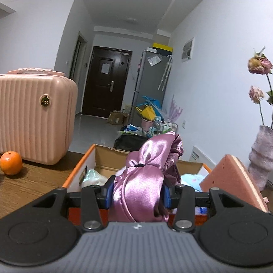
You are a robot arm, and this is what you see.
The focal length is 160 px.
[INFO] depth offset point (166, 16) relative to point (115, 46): -1.743 meters
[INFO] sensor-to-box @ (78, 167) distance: 0.288 meters
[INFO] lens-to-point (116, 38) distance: 3.970 meters
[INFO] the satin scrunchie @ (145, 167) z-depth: 0.130 meters
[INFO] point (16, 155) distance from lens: 0.302 meters
